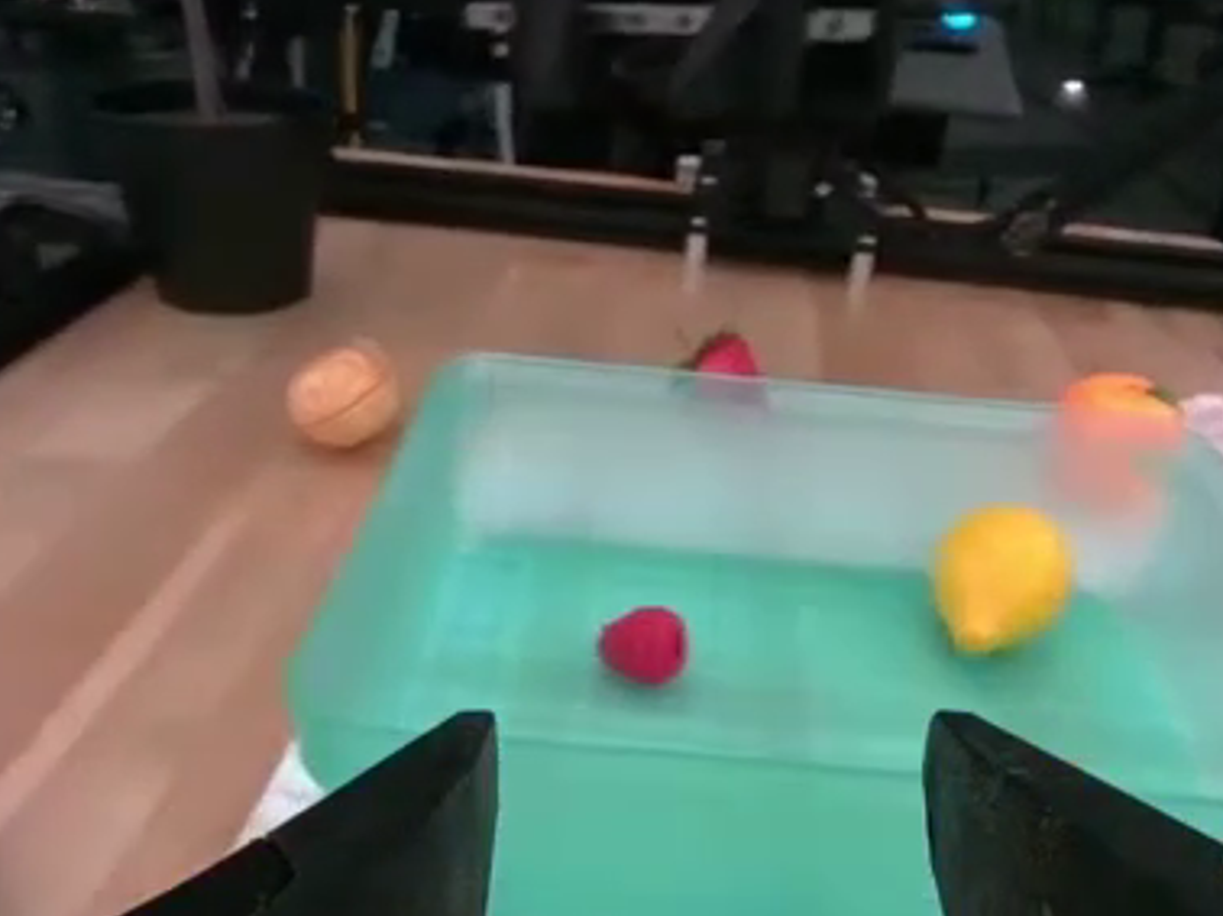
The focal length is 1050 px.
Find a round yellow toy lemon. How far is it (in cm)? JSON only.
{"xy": [1004, 555], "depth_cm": 33.1}
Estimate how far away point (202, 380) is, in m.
0.485
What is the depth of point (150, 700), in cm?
30.7
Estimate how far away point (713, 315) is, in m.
0.603
